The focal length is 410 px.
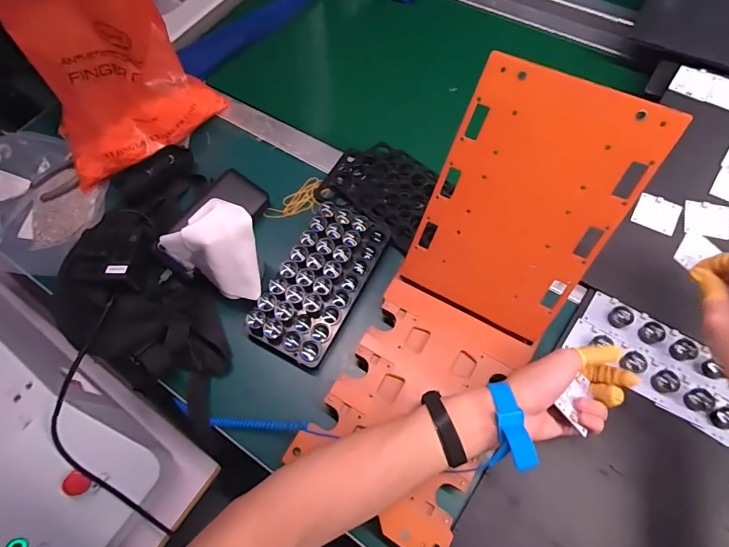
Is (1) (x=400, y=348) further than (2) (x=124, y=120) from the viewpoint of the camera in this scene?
No

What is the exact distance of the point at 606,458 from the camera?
41.4 cm

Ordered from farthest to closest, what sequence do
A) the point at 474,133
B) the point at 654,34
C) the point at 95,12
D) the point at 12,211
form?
the point at 654,34
the point at 12,211
the point at 95,12
the point at 474,133

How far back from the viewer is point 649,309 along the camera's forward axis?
634 millimetres

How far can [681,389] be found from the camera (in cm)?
44.1

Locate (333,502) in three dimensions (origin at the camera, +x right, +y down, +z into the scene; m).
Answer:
(-0.026, 0.186, 0.333)

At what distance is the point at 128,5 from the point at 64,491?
0.556m

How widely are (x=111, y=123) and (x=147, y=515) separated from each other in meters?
0.524

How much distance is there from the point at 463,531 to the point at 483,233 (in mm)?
288

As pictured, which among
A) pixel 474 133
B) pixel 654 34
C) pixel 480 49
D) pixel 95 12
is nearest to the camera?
pixel 474 133

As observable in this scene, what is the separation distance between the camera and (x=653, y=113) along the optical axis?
325 mm

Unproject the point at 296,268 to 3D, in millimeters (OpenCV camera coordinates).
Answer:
(-82, -6, 487)

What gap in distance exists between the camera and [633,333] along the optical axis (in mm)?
475

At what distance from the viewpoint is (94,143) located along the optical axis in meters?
0.541

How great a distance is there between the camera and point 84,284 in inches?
18.08

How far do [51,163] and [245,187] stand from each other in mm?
289

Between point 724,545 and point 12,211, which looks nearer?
point 724,545

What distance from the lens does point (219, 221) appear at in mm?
404

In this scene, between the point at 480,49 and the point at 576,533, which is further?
the point at 480,49

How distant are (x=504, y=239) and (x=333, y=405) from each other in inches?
9.34

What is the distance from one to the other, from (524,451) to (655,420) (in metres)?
0.188

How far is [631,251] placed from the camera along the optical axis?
638mm

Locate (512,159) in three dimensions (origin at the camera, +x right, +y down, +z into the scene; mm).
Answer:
(135, -105, 381)
